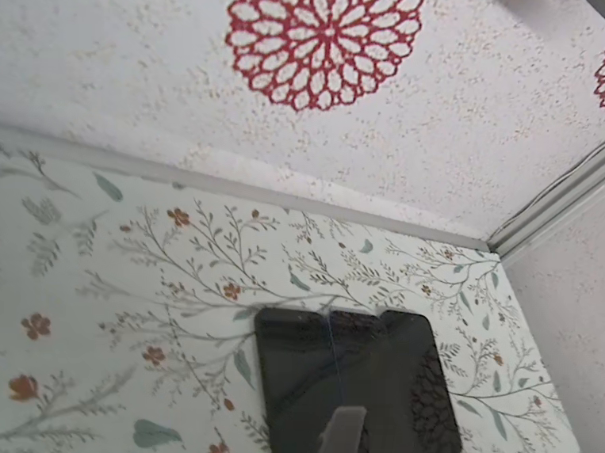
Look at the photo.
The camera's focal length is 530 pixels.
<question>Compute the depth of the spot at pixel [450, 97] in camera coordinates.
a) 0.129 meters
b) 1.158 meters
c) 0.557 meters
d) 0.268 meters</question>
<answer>c) 0.557 meters</answer>
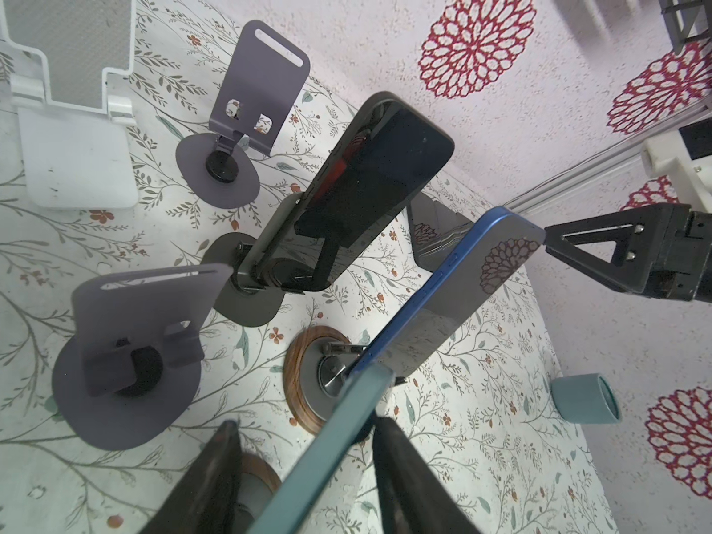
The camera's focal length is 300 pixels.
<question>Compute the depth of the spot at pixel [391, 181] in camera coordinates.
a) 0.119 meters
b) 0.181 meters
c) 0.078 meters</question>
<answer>b) 0.181 meters</answer>
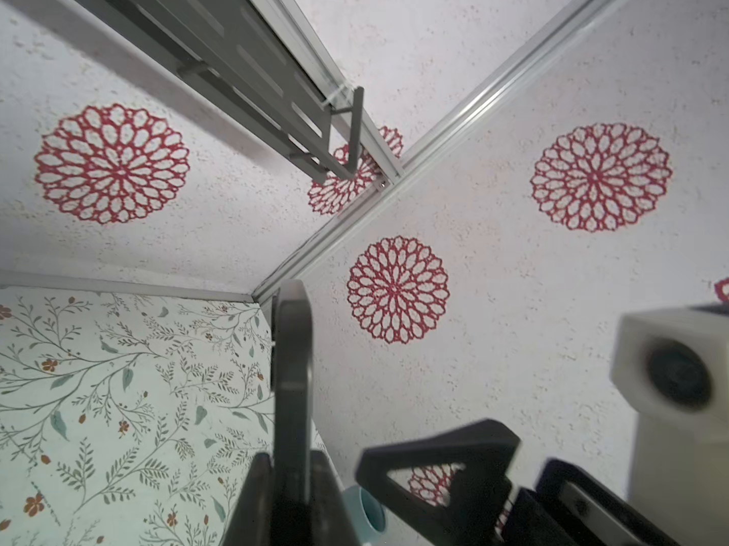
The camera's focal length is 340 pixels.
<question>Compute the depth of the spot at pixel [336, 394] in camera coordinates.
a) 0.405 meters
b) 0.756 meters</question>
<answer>b) 0.756 meters</answer>
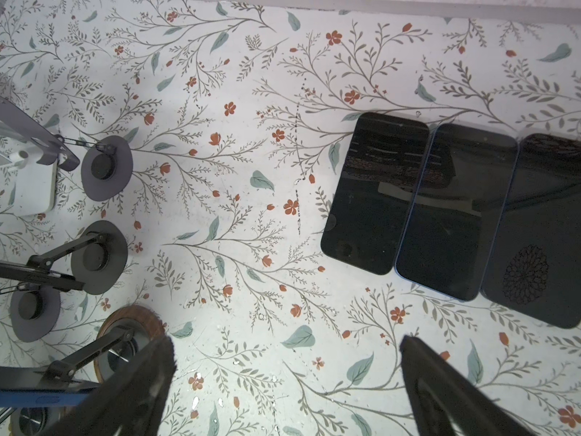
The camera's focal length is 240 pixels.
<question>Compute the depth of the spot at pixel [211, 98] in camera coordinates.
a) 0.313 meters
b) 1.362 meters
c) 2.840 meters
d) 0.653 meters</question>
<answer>a) 0.313 meters</answer>
